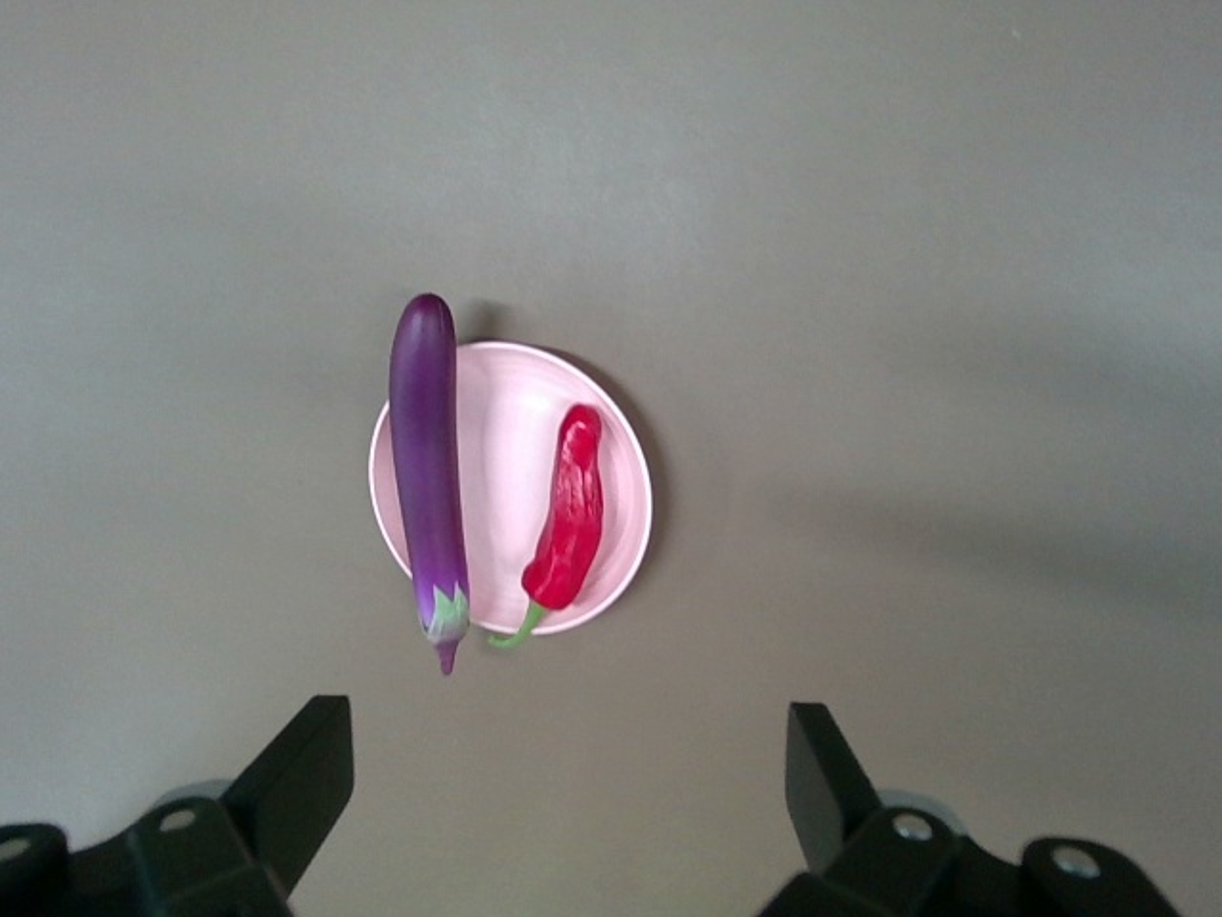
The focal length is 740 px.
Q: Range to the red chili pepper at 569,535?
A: 46.3cm or so.
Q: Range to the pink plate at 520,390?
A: 48.3cm or so.
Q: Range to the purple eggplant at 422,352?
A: 42.4cm or so.
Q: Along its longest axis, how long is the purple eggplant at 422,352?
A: It's about 23.1cm long.
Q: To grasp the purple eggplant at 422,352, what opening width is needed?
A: 3.8cm
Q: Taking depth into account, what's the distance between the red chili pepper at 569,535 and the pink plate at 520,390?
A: I get 10.0cm.
